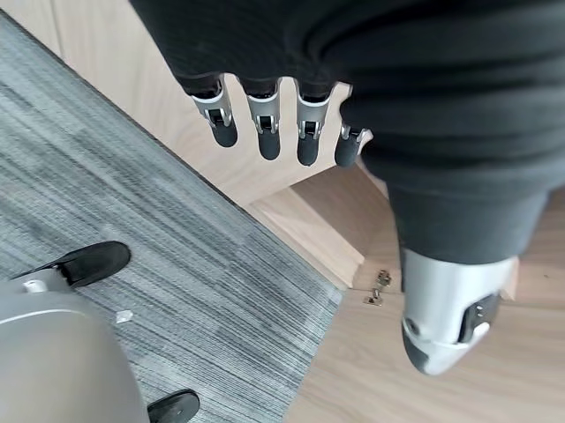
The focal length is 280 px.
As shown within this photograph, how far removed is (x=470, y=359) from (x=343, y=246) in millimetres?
375

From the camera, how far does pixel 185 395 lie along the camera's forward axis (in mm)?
586

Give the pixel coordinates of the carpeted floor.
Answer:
(149, 264)

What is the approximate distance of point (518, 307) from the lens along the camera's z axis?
0.47 meters

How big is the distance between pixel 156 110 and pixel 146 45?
0.14 m

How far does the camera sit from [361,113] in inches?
2.40

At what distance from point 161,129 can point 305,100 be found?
1.606ft

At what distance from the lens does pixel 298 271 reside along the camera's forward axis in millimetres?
779

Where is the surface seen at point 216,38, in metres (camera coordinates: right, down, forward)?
(-0.018, -0.046, 0.068)

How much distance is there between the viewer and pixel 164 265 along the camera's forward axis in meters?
0.59

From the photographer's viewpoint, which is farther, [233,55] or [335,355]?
[335,355]

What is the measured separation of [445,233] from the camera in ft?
0.20

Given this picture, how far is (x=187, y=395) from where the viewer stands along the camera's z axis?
1.930 feet

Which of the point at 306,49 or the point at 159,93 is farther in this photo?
the point at 159,93

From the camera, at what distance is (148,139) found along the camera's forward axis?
590 mm

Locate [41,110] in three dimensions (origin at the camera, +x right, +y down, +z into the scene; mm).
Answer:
(-445, -209, 495)

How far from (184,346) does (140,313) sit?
0.12 m
